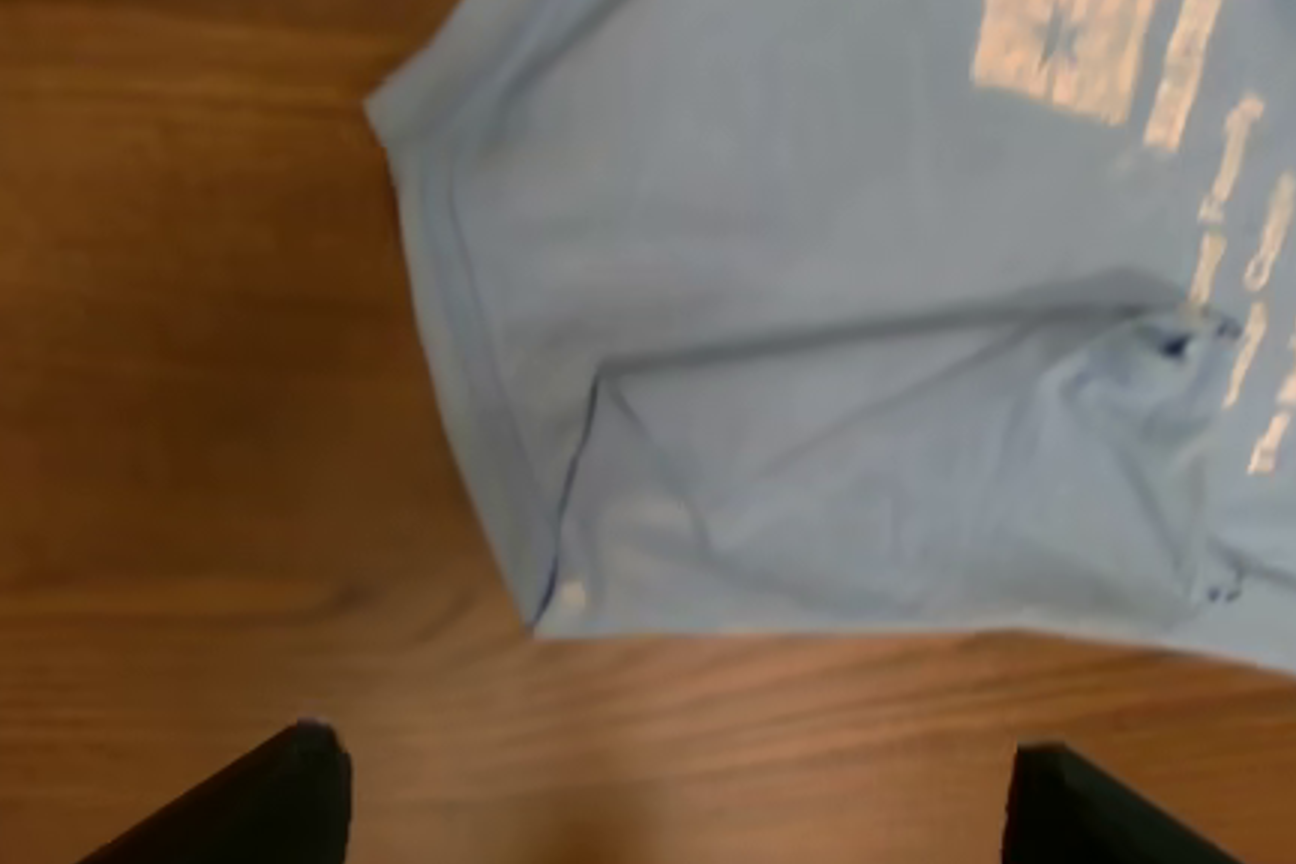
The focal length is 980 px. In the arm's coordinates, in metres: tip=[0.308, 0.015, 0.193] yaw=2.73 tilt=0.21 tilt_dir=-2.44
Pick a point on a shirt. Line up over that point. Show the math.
Shirt: pixel (922, 283)
Going straight down, the gripper lands at: (616, 360)
Error right in the image: about 0.092 m
Error up in the image: about 0.024 m
Image right, in the arm's axes = (cos(yaw), sin(yaw)) = (cos(2.73), sin(2.73)) = (-0.916, 0.400)
Image up, in the arm's axes = (-sin(yaw), cos(yaw)) = (-0.400, -0.916)
Move = error right * image right + error up * image up = 0.092 * (-0.916, 0.400) + 0.024 * (-0.400, -0.916) = (-0.094, 0.015) m
Target = tip + move = (0.308, 0.015) + (-0.094, 0.015) = (0.214, 0.030) m
Length of the move = sqrt((-0.094)^2 + 0.015^2) = 0.095 m
Lined up already (within 0.02 m)? 0.095 >= 0.02, so no
